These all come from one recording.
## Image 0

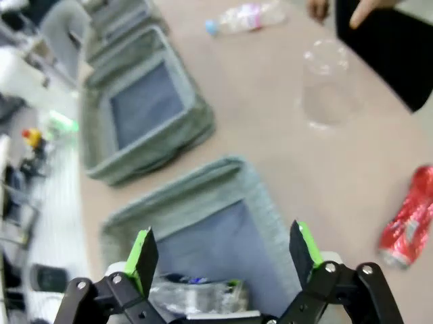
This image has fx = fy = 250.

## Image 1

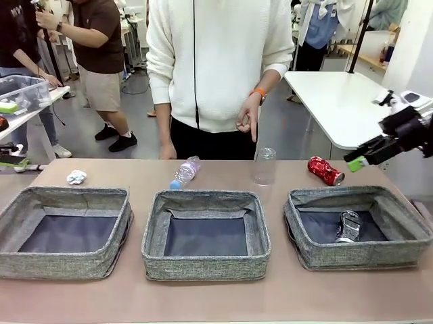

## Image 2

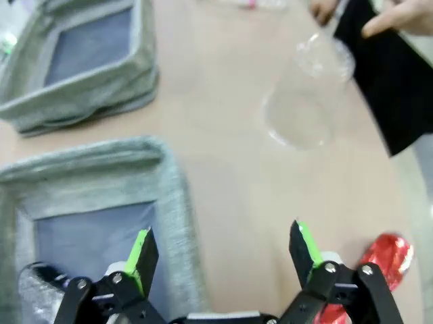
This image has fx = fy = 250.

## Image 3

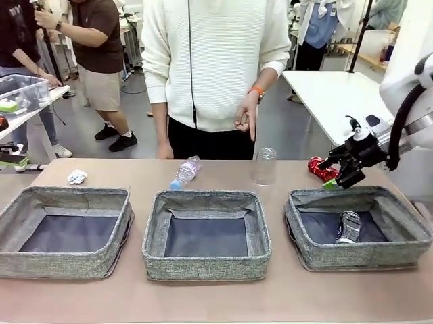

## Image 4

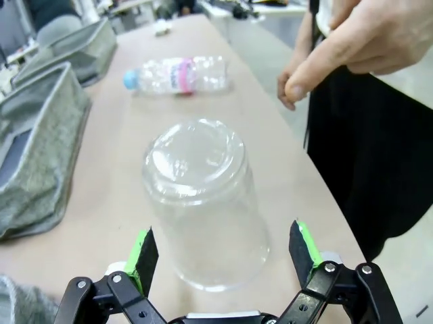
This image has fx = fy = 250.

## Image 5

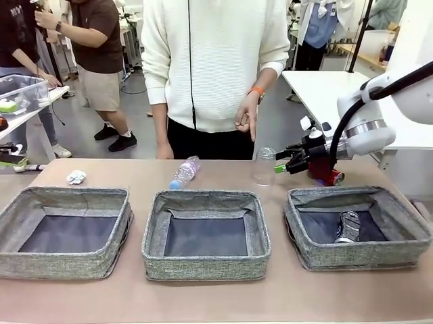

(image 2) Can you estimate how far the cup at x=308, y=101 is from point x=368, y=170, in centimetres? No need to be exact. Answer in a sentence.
It's about 12 centimeters.
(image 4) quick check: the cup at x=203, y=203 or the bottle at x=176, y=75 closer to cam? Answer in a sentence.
I'd say the cup.
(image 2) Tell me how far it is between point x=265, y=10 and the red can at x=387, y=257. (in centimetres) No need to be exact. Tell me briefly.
Close to 42 centimeters.
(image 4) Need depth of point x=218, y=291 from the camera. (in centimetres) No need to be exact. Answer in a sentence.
I'd say 18 centimeters.
